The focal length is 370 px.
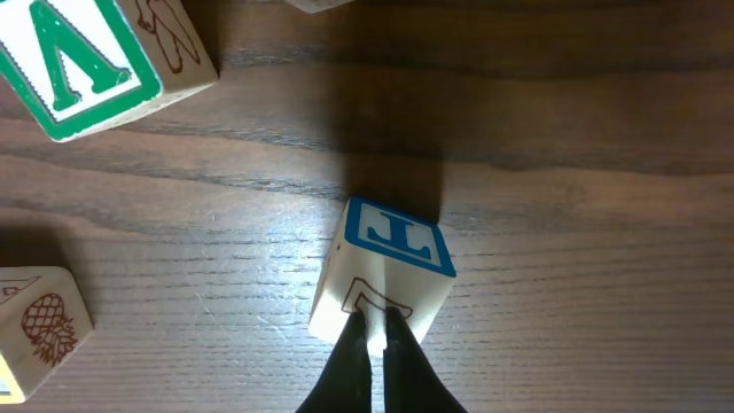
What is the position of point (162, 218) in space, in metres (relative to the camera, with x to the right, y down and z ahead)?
(-0.065, 0.005, 0.120)

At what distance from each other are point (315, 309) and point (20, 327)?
0.091 m

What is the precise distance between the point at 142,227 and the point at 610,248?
153 millimetres

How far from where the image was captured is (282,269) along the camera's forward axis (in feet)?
0.414

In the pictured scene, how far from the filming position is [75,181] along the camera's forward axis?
0.116m

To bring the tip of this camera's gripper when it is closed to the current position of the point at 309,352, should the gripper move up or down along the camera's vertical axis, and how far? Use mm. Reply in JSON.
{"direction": "down", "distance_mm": 21}

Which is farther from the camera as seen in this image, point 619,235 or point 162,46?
point 619,235

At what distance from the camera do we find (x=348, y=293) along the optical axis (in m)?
0.093

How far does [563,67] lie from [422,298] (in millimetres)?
72

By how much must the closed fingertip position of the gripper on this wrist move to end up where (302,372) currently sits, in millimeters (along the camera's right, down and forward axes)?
(-24, 30, 49)

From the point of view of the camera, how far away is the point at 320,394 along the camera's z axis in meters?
0.060

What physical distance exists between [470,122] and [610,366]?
0.110 metres

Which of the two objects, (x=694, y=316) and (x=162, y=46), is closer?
(x=162, y=46)

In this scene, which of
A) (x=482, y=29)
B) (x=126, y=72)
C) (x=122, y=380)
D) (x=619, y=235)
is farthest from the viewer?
(x=122, y=380)

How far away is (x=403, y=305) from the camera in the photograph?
0.094 metres

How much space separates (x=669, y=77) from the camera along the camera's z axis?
0.099 m

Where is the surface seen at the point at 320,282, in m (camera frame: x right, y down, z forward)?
(-0.013, 0.024, 0.116)

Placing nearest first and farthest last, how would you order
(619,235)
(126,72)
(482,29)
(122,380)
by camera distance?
(126,72) → (482,29) → (619,235) → (122,380)

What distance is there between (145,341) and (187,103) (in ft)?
0.307

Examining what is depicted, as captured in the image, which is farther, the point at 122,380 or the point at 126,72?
the point at 122,380

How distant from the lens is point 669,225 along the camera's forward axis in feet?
0.381

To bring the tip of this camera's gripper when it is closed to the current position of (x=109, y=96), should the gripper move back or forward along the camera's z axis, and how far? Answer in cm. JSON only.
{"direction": "back", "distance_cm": 1.9}

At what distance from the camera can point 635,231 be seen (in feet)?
0.385

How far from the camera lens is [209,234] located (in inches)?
4.79

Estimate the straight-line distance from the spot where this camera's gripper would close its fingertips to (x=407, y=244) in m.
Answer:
0.027

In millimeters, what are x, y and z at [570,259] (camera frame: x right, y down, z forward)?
(68, 18, 122)

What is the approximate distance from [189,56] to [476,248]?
98 millimetres
